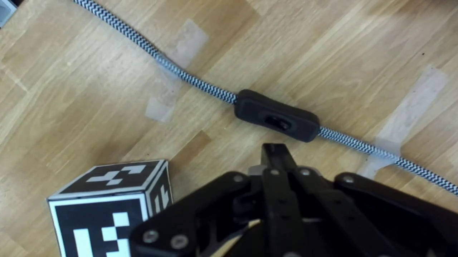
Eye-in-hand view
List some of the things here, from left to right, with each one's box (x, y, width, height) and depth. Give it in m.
- black and white cube: [48, 160, 124, 97]; 0.136 m
- black and white braided cord: [73, 0, 385, 196]; 0.179 m
- translucent tape strip: [145, 20, 63, 102]; 0.176 m
- black inline cord switch: [234, 89, 86, 53]; 0.170 m
- translucent tape strip: [357, 66, 92, 113]; 0.193 m

